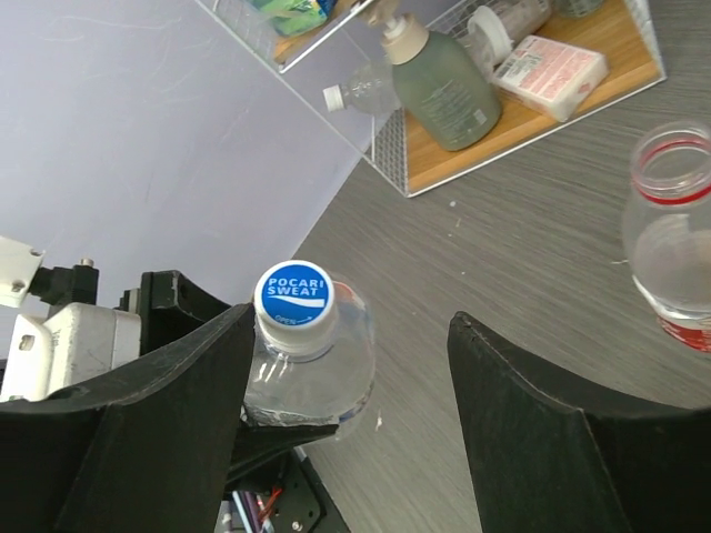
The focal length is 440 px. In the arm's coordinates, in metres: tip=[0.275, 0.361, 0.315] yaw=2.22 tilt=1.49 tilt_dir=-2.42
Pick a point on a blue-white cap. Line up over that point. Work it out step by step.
Blue-white cap: at (297, 315)
Going straight down, the gripper lands at: (592, 451)
Error right in the image ≈ -0.016 m
Error up in the image ≈ 0.003 m
Image right, in the arm's axes = (cos(yaw), sin(yaw)) = (cos(2.22), sin(2.22)) = (-0.605, 0.797)
Image up, in the arm's axes = (-sin(yaw), cos(yaw)) = (-0.797, -0.605)
Move = error right × image right + error up × image up = -0.016 × (-0.605, 0.797) + 0.003 × (-0.797, -0.605) = (0.007, -0.015) m
New position = tip + move = (0.275, 0.361) + (0.007, -0.015) = (0.282, 0.346) m
Length of the move = √(0.007² + (-0.015)²) = 0.017 m
Already lined up (within 0.02 m)? 0.017 < 0.02, so yes
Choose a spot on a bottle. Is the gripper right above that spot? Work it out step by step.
Bottle: at (312, 374)
Going straight down, the gripper lands at: (592, 451)
Error right in the image ≈ -0.039 m
Error up in the image ≈ -0.005 m (as if seen from straight overhead; perspective puts the point's pixel above the landing spot)
Image right, in the arm's axes = (cos(yaw), sin(yaw)) = (cos(2.22), sin(2.22)) = (-0.605, 0.797)
Image up, in the arm's axes = (-sin(yaw), cos(yaw)) = (-0.797, -0.605)
Move = error right × image right + error up × image up = -0.039 × (-0.605, 0.797) + (-0.005) × (-0.797, -0.605) = (0.028, -0.028) m
New position = tip + move = (0.275, 0.361) + (0.028, -0.028) = (0.303, 0.333) m
Length of the move = √(0.028² + (-0.028)²) = 0.040 m
Lined up (within 0.02 m)? 0.040 ≥ 0.02, so no
